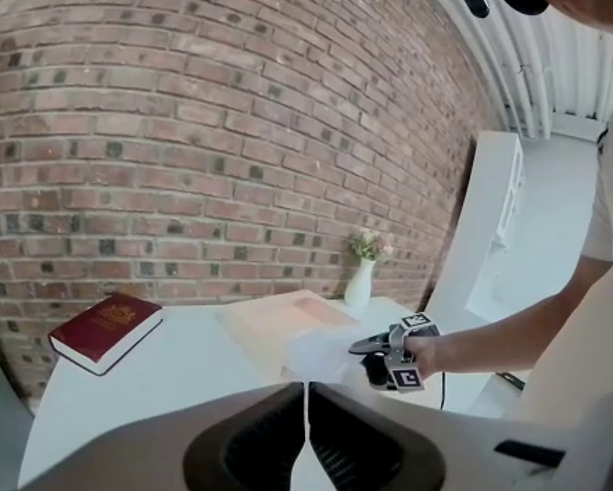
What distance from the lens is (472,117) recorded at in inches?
50.51

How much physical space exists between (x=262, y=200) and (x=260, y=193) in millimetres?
24

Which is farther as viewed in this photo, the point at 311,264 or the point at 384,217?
the point at 384,217

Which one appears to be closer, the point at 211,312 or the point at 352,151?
the point at 211,312

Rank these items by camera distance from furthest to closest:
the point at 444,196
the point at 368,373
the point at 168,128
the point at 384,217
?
the point at 444,196 > the point at 384,217 > the point at 168,128 > the point at 368,373

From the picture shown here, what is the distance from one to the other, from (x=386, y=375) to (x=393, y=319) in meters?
0.547

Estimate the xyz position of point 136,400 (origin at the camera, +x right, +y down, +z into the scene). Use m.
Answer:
(-0.310, 0.262, 0.251)

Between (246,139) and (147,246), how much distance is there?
0.408 meters

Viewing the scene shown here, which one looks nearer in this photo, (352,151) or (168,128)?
(168,128)

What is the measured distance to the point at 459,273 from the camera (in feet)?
4.236

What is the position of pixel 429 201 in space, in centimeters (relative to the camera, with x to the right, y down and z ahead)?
(74.1, -28.5, 118.2)

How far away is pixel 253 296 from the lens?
0.721m

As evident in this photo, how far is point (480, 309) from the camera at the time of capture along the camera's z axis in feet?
3.976

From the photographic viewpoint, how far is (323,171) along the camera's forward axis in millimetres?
745

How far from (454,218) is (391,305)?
980 millimetres

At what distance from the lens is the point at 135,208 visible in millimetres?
472

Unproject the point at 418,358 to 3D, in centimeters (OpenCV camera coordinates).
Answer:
(20.8, 20.2, 32.1)

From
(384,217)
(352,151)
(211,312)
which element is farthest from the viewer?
(384,217)

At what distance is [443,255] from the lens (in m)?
1.507

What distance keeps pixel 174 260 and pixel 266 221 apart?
30.8cm

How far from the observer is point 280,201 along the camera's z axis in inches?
27.22

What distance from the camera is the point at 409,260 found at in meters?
1.234

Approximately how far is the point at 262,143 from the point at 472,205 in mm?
1463
